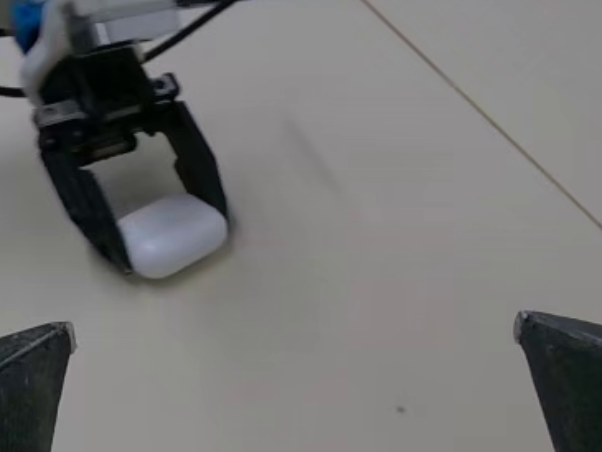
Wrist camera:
Input: What distance separates the point at x=30, y=84 from the point at x=180, y=296? Use inches.
Output: 5.2 in
Input: The point at x=472, y=159 from the point at x=175, y=119, distance? Use inches.
Output: 7.4 in
Input: What is the distance between the point at x=329, y=226 and the point at x=10, y=0, measured point to point? Use inches.
Output: 8.2 in
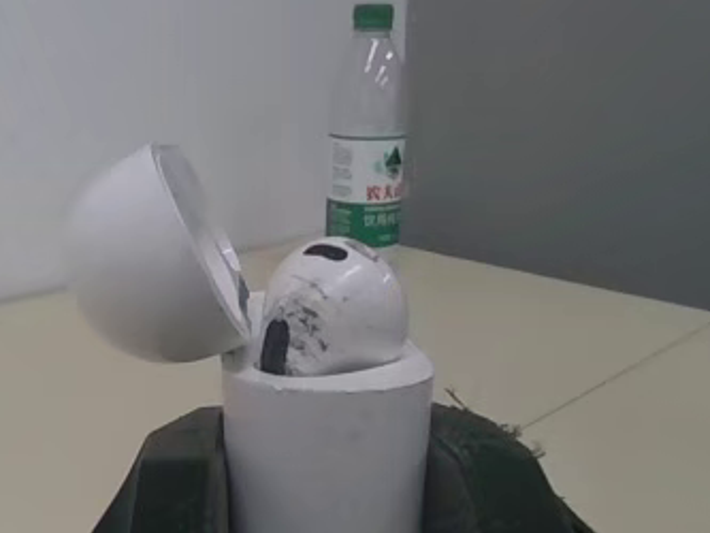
Input: What distance separates the point at x=301, y=467 from the point at x=239, y=404? Use inches.
Output: 0.3 in
Input: The point at x=395, y=203 from the point at x=382, y=150, distance? Use inches.
Output: 1.9 in
Input: What is the distance between the point at x=604, y=391 and the point at x=470, y=438, measured point to point? Use inches.
Output: 19.2 in
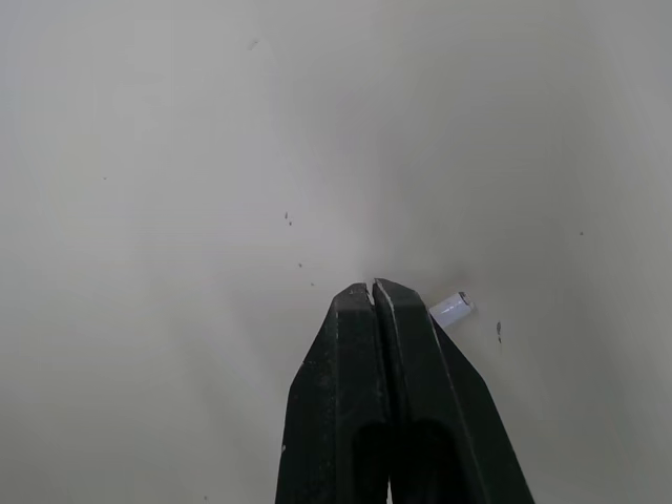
Input: What distance separates the point at x=371, y=90 from the point at x=173, y=296? Use inches.
Output: 3.1 in
Input: The point at x=229, y=301 from the point at x=416, y=377, distance? Use inches.
Output: 2.8 in
Input: What is the distance between the point at x=320, y=333 and the point at x=402, y=203, measured point to point? Use inches.
Output: 1.7 in
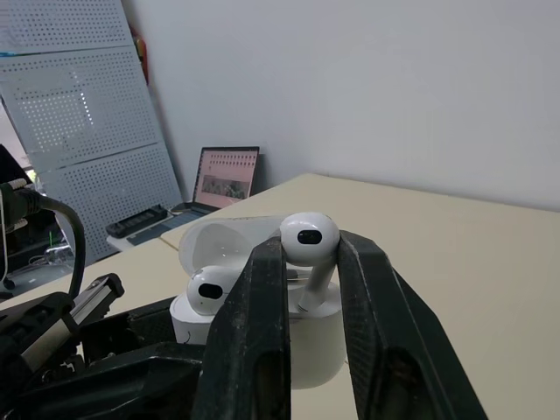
Input: What distance separates the point at x=386, y=272 from the point at x=69, y=344? Use inches.
Output: 4.7 in
Input: The point at x=129, y=402 from the point at x=241, y=223, distance? Use inches.
Output: 2.3 in
Input: What is the distance between the point at x=286, y=310 and the point at x=216, y=255, measured point to point? Use inches.
Output: 2.1 in
